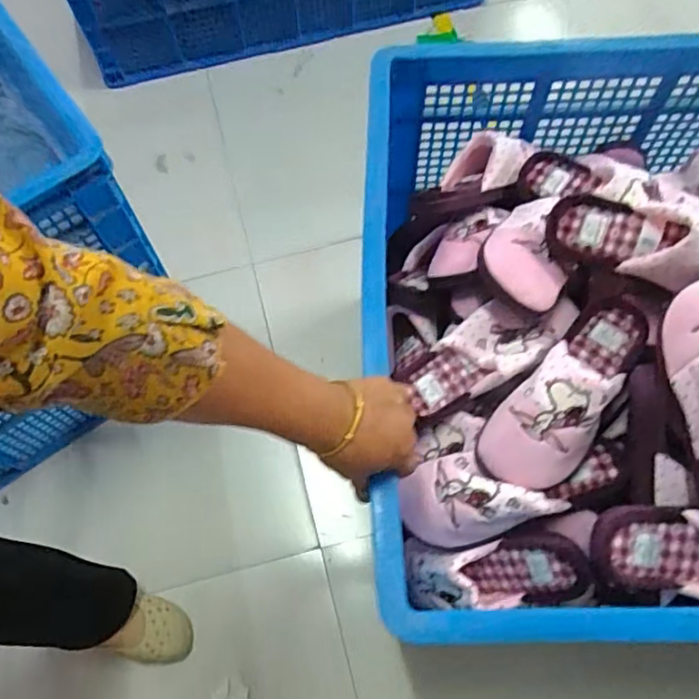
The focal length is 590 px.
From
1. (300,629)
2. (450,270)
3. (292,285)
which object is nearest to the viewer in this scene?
(450,270)

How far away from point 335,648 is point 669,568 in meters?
0.590

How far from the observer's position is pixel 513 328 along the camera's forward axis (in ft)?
2.273

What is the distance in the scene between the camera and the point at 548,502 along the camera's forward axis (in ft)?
1.961

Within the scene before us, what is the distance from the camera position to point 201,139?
50.76 inches

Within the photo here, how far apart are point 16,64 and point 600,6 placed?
143.7 centimetres

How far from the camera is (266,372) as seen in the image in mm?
391

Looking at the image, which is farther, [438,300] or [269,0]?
[269,0]

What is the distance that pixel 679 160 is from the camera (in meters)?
0.884

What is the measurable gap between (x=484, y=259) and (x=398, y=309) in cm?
13.7

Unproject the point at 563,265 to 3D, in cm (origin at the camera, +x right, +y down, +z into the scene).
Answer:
(24.2, -9.3, 67.8)

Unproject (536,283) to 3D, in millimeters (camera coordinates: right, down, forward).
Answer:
(200, -69, 639)

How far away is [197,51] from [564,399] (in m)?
1.248

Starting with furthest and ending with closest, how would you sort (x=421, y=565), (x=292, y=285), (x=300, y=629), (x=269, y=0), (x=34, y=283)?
(x=269, y=0) > (x=292, y=285) > (x=300, y=629) > (x=421, y=565) > (x=34, y=283)

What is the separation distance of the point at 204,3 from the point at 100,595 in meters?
1.220

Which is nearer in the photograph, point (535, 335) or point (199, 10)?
point (535, 335)

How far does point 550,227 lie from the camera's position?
2.189 feet

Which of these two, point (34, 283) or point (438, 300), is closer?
point (34, 283)

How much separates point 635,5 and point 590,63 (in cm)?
112.2

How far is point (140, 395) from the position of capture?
0.336 metres

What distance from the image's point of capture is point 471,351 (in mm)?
692

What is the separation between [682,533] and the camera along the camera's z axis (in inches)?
21.81

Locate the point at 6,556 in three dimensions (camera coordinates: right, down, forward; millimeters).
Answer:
(-412, 250, 683)
